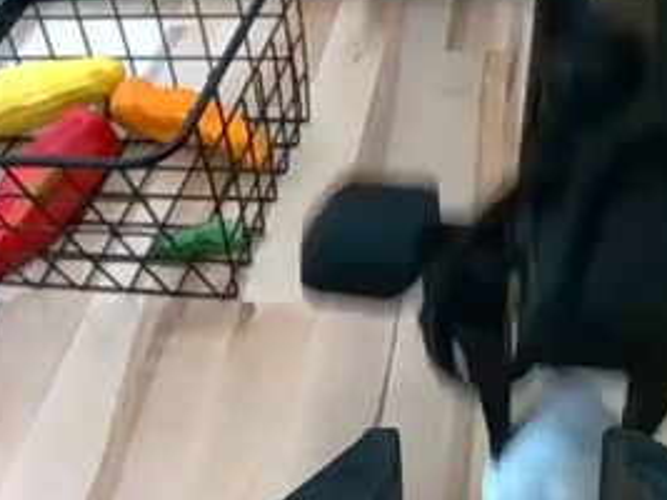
nearest pick (point column 510, row 331, point column 583, row 263)	point column 583, row 263
camera-to-point column 83, row 256 distance	490 millimetres
point-to-point distance point column 163, row 378–point column 308, row 133	196 millimetres
Euclidean distance point column 33, row 126 to point column 583, row 263	453 millimetres
point-to-point distance point column 510, row 331–point column 83, row 256	313 millimetres
distance camera to point column 163, row 378	417 millimetres
distance from camera to point column 308, row 133	536 millimetres
